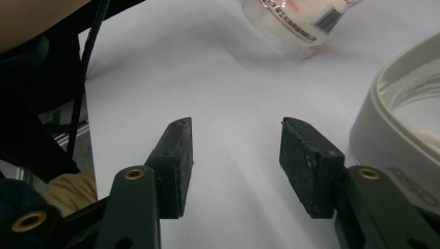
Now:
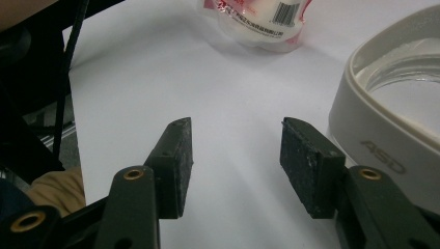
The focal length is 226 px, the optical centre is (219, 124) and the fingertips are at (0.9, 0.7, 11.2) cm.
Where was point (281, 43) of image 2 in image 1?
[308, 48]
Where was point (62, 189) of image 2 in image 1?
[76, 192]
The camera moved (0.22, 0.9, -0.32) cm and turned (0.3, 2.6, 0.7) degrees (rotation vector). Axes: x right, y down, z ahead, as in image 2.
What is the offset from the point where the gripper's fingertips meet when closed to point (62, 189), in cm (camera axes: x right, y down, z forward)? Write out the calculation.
Same point in image 1: (76, 192)
Lens distortion: small
With the camera's turn undone = (76, 192) rotated by (-0.3, -2.6, -0.7) degrees = (62, 197)
Shift in y = 197 - 189 = 8 px, too small to triangulate
Depth: about 26.8 cm
Right of the camera: about -18.8 cm
Down from the camera: about 7.8 cm
Offset = (right, down, depth) - fingertips = (-18.8, 7.8, 26.8) - (0.9, 0.7, 11.2) = (-19.7, 7.1, 15.6) cm
Would the fingertips close on that exact spot? no
